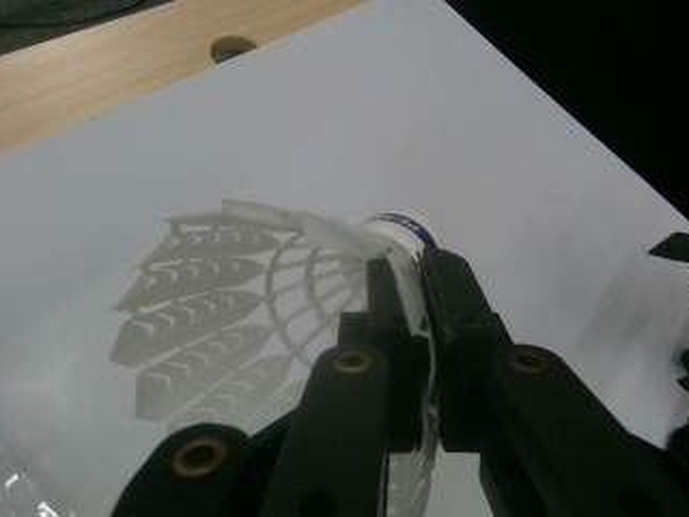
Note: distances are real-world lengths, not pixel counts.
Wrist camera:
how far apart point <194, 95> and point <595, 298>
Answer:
38.8 cm.
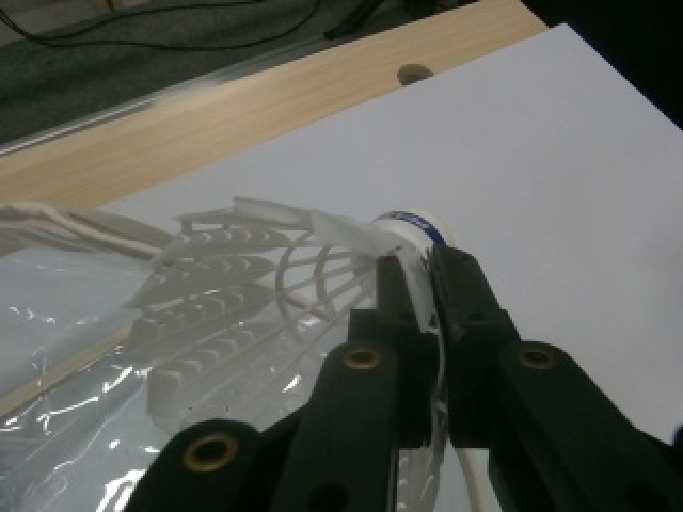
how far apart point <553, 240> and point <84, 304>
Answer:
41.9 cm.
